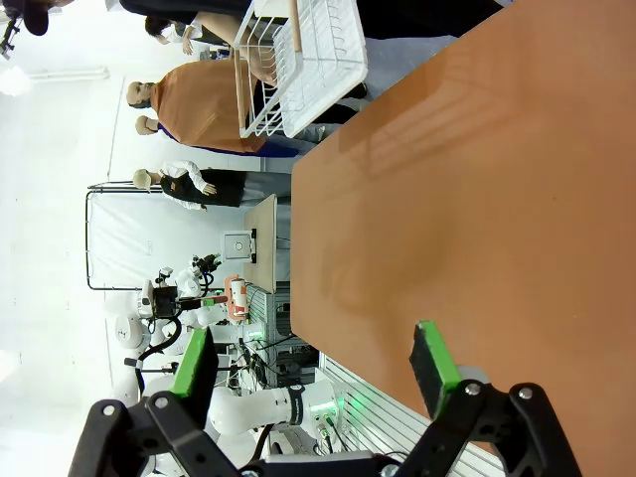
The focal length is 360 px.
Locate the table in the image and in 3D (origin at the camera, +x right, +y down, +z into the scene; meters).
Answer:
[496,178], at (0.229, -0.086, 0.420)

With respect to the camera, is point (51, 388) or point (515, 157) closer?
point (515, 157)

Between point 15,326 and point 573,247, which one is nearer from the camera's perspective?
point 573,247

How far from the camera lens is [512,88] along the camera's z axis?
1.255ft

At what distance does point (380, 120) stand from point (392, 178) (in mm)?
137

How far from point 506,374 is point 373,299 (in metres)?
0.353

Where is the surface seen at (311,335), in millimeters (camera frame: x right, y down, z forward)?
(-21, 267, 1046)

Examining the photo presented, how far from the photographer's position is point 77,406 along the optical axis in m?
2.654

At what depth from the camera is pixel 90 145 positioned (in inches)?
111.27

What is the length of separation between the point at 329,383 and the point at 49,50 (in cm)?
398.9

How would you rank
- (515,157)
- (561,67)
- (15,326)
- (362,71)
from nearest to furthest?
(561,67)
(515,157)
(362,71)
(15,326)

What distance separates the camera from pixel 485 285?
43.8 centimetres

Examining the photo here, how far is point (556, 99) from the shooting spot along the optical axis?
0.321m

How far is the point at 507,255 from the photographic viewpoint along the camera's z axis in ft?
1.326

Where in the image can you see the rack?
[298, 60]

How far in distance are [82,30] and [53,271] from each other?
2454 millimetres

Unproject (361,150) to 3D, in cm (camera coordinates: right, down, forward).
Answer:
(9.5, -21.3, 78.3)

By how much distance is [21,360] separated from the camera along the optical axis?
96.76 inches

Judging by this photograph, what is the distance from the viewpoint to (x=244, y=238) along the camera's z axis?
8.453 feet
